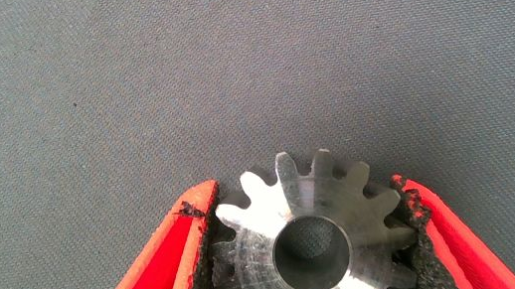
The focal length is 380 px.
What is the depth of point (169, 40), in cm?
10.5
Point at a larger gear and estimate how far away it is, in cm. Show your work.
Pixel: (313, 246)
Edges: (219, 242), (412, 242)
Apparent span = 412 − 219 = 193 px
True span ≈ 4.0 cm
Depth = focal length × true span ÷ apparent span = 380 × 4.0 ÷ 193 = 7.9 cm
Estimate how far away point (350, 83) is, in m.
0.104
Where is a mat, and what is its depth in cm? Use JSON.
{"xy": [249, 7], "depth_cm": 10.7}
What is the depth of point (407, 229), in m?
0.078
